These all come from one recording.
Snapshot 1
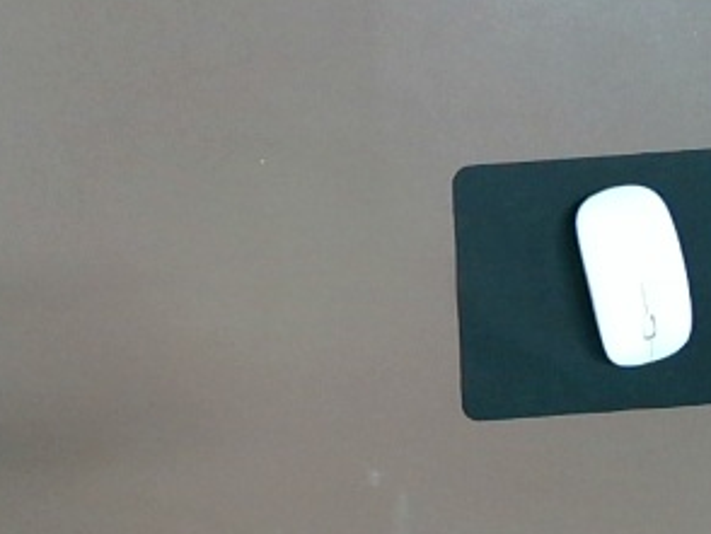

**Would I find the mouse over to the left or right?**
right

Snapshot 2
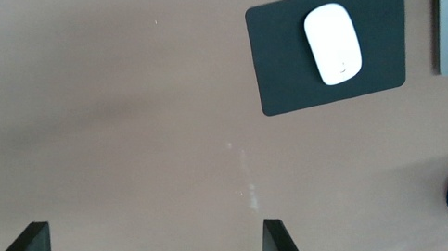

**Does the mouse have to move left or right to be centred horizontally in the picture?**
left

